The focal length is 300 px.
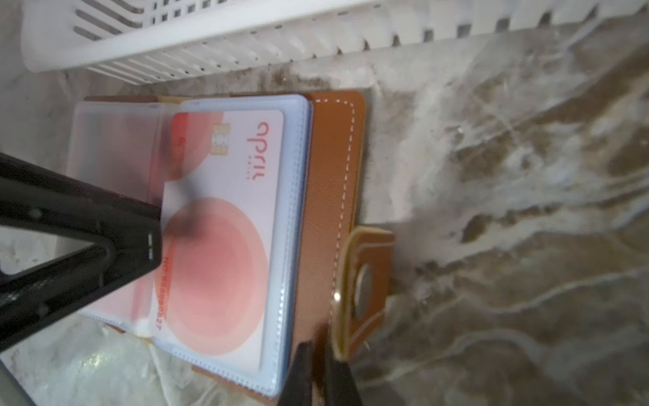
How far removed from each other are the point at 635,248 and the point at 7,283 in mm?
181

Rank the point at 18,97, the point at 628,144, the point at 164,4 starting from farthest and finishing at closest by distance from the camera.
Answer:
the point at 18,97
the point at 164,4
the point at 628,144

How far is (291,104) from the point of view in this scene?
0.326ft

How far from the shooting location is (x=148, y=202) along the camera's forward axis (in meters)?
0.125

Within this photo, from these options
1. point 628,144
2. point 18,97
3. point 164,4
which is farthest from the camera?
point 18,97

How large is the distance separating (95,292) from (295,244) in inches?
2.55

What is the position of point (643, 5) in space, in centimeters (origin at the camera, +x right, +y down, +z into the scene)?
(7.7, -4.5, 7.2)

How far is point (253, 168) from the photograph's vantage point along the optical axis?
0.104 m

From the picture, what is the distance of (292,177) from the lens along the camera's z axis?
99 millimetres

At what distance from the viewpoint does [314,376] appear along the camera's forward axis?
0.094 m

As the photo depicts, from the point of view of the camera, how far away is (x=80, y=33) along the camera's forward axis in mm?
134

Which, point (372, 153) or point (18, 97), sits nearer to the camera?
point (372, 153)

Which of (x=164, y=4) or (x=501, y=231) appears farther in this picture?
(x=164, y=4)

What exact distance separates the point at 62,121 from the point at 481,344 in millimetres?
240

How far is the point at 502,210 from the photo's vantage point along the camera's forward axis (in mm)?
84

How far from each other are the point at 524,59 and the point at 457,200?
0.041 m

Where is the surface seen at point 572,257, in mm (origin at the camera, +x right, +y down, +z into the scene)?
(63, 13, 78)

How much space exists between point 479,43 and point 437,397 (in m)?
0.097

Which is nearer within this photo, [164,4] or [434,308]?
[434,308]

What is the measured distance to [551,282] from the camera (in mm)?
79

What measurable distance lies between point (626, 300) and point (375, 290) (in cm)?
5.9

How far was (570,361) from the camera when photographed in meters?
0.077

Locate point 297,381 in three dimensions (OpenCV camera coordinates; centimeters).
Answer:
(-0.7, 4.2, 7.7)
